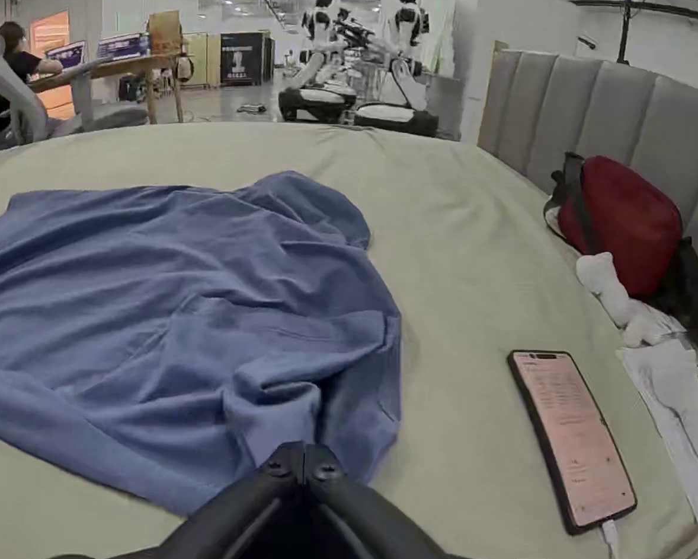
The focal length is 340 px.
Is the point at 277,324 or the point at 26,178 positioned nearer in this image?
the point at 277,324

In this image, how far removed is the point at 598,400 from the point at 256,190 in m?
0.44

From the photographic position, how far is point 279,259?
1.040 ft

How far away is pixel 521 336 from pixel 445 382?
0.12m

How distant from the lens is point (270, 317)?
0.27 metres

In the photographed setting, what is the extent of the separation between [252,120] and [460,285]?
3.72m

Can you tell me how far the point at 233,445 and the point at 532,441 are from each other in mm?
216

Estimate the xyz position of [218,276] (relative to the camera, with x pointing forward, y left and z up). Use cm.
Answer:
(29.1, 11.9, 0.4)

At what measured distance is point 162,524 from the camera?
0.445ft

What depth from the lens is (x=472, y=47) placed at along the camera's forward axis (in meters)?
2.40

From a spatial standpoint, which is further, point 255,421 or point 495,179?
point 495,179

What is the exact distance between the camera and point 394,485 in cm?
18.3

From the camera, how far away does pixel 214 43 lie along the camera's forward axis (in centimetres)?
564.1

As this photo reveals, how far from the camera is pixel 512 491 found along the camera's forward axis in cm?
18.4

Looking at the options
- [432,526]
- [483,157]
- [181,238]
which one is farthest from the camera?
[483,157]

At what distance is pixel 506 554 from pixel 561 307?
299 millimetres

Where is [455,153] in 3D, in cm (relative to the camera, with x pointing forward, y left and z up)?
(88.6, -30.3, 35.1)

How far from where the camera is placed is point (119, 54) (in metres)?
1.43

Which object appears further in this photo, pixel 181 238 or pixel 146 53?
pixel 146 53

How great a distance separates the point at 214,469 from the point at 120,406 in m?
0.08

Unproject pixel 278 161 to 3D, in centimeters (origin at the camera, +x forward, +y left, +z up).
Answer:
(63.9, 13.7, 23.8)

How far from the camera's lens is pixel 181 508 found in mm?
145

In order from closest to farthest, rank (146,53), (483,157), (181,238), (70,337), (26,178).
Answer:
(70,337) < (181,238) < (26,178) < (483,157) < (146,53)
